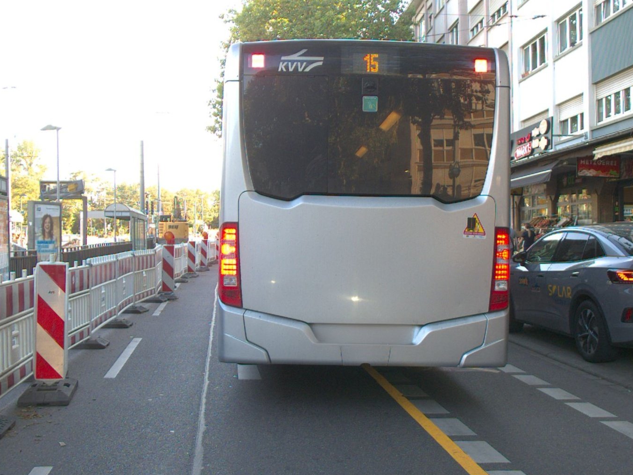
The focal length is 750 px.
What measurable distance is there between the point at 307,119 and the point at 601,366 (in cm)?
491

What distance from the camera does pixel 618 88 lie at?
21.7 metres

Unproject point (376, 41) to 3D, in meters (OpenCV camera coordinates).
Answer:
(0.50, -1.57, 6.32)

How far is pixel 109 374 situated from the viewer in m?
7.88

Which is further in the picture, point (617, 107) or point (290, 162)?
point (617, 107)

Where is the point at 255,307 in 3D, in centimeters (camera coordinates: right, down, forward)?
(-51, 55, 625)

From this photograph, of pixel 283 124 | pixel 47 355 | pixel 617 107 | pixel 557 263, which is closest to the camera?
pixel 283 124

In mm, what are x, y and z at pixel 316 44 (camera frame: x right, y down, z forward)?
(1, -1553, 6352)

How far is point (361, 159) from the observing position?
20.7 ft

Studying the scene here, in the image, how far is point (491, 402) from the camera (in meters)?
6.57

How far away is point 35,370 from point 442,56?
177 inches

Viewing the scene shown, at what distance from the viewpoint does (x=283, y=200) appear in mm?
6238

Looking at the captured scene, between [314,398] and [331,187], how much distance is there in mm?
1672

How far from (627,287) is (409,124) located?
380 centimetres

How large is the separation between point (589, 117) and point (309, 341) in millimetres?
19304

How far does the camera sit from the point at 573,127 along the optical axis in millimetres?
26649

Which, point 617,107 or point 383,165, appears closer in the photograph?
point 383,165

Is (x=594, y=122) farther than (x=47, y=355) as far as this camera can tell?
Yes

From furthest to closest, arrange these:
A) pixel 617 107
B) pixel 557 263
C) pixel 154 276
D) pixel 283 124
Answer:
pixel 617 107, pixel 154 276, pixel 557 263, pixel 283 124

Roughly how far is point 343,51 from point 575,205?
20901 millimetres

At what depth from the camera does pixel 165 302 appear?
16.7 m

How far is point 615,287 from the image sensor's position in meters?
8.67

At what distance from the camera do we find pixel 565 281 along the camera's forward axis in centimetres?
989
